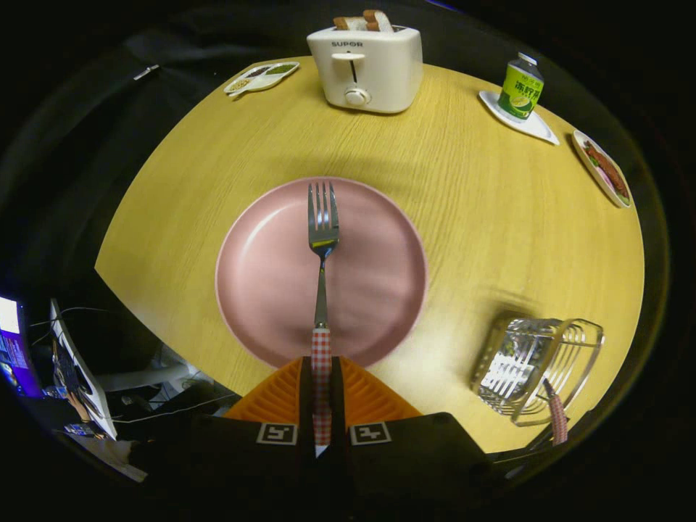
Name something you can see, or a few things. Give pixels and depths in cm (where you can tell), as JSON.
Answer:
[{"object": "toaster", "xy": [366, 69]}, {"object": "fork", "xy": [322, 246], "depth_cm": 19.9}, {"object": "wooden table", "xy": [470, 217], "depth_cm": 23.2}, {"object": "pink plate", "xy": [260, 290], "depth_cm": 22.5}, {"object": "wire cutlery holder", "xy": [535, 366]}, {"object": "checked handle", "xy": [557, 417]}]

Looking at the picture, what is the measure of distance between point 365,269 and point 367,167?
0.461ft

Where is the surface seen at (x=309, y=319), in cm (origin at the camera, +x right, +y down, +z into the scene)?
(-3.5, 6.3, 21.5)

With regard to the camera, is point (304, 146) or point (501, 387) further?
point (304, 146)

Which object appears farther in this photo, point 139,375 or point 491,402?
point 139,375

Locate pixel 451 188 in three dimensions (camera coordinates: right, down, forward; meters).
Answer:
(0.119, -0.094, 0.243)

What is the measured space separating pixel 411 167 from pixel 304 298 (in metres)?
0.207

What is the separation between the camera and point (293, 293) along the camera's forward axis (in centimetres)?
22.3

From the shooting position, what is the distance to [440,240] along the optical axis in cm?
22.9

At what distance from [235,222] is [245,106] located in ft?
1.108

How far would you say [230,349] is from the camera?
0.714ft

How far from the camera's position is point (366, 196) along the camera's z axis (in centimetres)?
22.5

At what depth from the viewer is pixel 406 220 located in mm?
209

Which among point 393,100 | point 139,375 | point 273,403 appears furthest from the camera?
point 139,375

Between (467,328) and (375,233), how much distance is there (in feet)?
0.463

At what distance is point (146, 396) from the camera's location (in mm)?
888

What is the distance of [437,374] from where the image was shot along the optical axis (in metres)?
0.194

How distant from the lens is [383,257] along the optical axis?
0.224 metres
